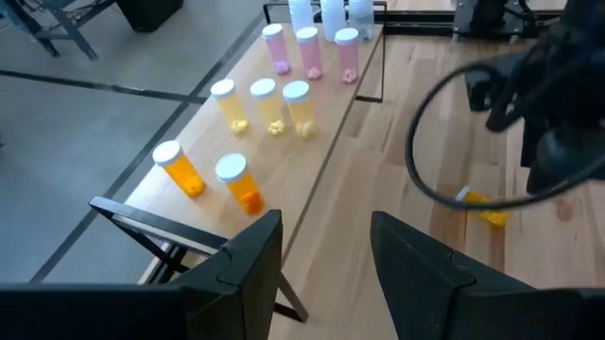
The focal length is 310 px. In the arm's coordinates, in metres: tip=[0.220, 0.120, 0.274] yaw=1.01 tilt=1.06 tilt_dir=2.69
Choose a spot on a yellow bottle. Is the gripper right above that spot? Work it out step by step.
Yellow bottle: at (171, 159)
Spot straight below the gripper: below the image
Error right in the image: about -0.144 m
Error up in the image: about 0.127 m
Image right, in the arm's axes = (cos(yaw), sin(yaw)) = (cos(1.01), sin(1.01)) = (0.532, 0.847)
Image up, in the arm's axes = (-sin(yaw), cos(yaw)) = (-0.847, 0.532)
Move = error right * image right + error up * image up = -0.144 * (0.532, 0.847) + 0.127 * (-0.847, 0.532) = (-0.184, -0.054) m
New position = tip + move = (0.220, 0.120) + (-0.184, -0.054) = (0.036, 0.066) m
Distance to move = sqrt((-0.184)^2 + (-0.054)^2) = 0.192 m
Lined up (within 0.02 m)? 0.192 >= 0.02, so no
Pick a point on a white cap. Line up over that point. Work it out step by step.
White cap: at (230, 169)
Spot straight below the gripper: below the image
Error right in the image: about -0.086 m
Error up in the image: about 0.104 m
Image right, in the arm's axes = (cos(yaw), sin(yaw)) = (cos(1.01), sin(1.01)) = (0.532, 0.847)
Image up, in the arm's axes = (-sin(yaw), cos(yaw)) = (-0.847, 0.532)
Move = error right * image right + error up * image up = -0.086 * (0.532, 0.847) + 0.104 * (-0.847, 0.532) = (-0.134, -0.018) m
New position = tip + move = (0.220, 0.120) + (-0.134, -0.018) = (0.086, 0.102) m
Distance to move = sqrt((-0.134)^2 + (-0.018)^2) = 0.135 m
Lined up before moving (within 0.02 m)? 0.135 >= 0.02, so no
